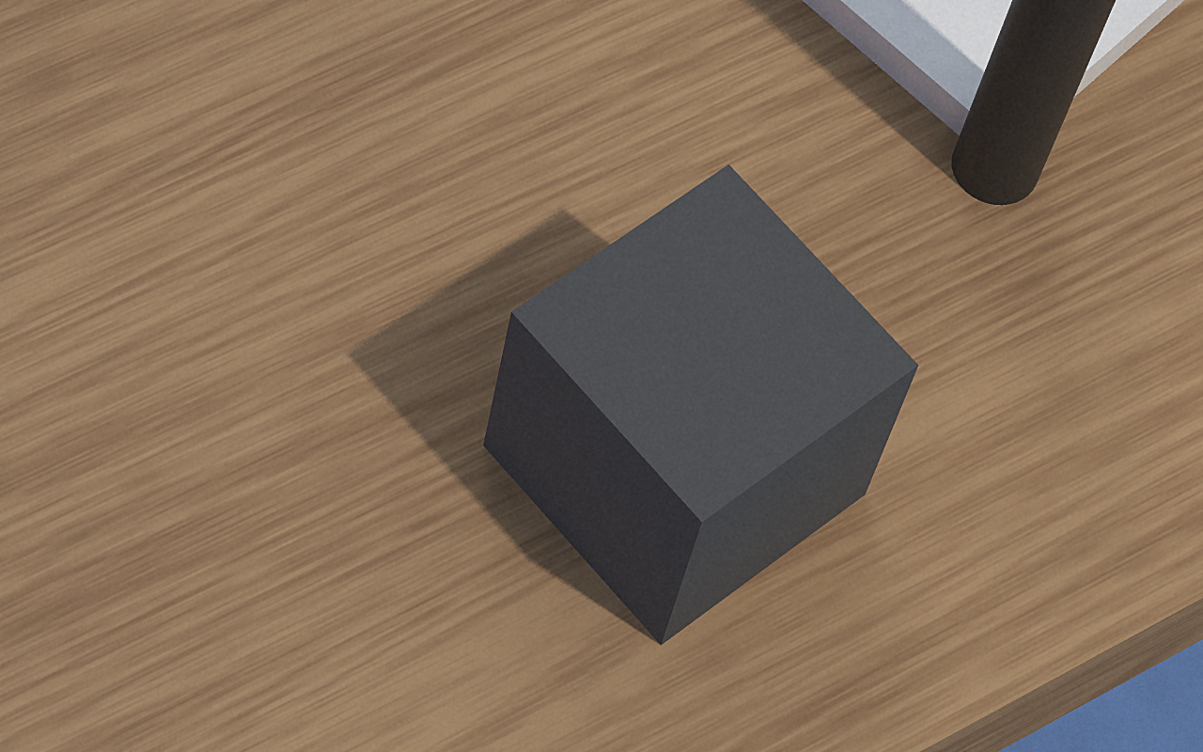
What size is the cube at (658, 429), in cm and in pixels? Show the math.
True size ≈ 6.4 cm
Edges: (552, 523), (832, 275)
Apparent size = √((832 - 552)² + (523 - 275)²) = 374 px
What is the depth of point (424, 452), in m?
0.628
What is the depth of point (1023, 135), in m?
0.645
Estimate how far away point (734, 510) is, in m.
0.585
